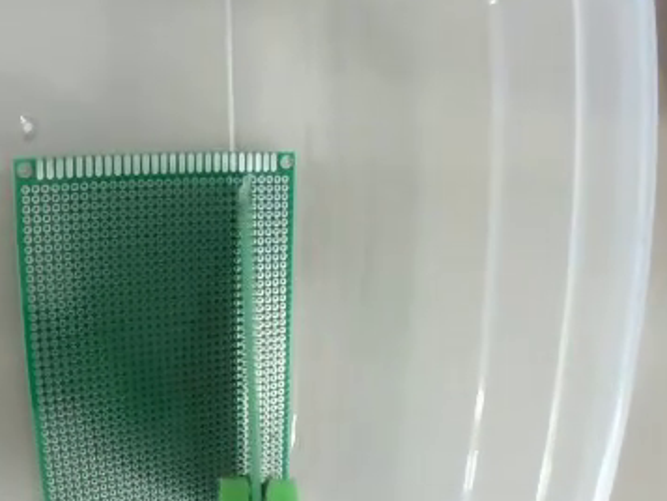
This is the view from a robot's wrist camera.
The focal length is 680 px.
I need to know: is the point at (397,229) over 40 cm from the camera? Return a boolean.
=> False
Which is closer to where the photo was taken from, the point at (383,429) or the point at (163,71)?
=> The point at (163,71)
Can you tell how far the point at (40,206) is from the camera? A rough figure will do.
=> 16 cm
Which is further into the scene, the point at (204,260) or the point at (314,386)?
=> The point at (314,386)
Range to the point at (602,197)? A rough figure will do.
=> 13 cm
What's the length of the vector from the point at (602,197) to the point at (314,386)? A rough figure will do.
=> 12 cm
